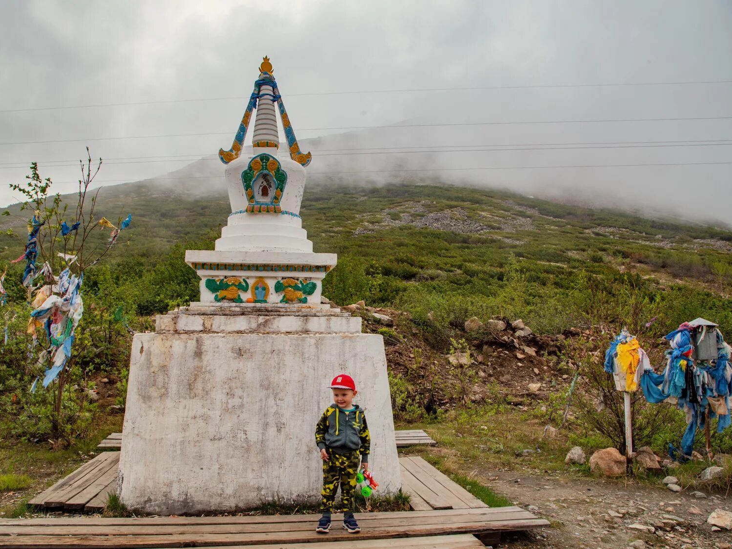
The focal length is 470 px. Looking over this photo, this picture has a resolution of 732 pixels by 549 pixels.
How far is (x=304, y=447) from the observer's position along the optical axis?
4232 mm

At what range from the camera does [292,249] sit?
5.23 m

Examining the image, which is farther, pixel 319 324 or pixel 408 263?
pixel 408 263

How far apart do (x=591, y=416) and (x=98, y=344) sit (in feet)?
28.5

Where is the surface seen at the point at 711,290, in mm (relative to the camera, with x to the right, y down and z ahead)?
(20204, 957, 28169)

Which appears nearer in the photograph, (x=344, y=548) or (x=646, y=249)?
(x=344, y=548)

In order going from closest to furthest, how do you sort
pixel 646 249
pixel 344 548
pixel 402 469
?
pixel 344 548, pixel 402 469, pixel 646 249

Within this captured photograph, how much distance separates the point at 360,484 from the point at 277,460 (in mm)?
798

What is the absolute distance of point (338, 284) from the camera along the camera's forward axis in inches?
566

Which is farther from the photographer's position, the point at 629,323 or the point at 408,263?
the point at 408,263

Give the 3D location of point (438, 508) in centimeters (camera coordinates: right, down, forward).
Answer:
(65, 209, 421)

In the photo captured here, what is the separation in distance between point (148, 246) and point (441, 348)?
89.9 feet

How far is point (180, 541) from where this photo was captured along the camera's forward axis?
10.9ft

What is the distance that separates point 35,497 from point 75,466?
155 cm

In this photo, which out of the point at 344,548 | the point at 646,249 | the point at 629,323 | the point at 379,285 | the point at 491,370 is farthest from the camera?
the point at 646,249

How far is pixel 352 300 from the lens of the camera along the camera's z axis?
14650mm

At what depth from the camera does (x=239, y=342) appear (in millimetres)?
4316

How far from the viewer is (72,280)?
5.35 meters

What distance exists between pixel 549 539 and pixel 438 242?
38.8 metres

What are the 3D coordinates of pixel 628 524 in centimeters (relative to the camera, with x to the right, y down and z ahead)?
(245, 234, 447)

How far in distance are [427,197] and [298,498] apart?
208 feet

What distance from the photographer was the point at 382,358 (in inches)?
177

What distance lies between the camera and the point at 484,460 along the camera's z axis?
6495 mm
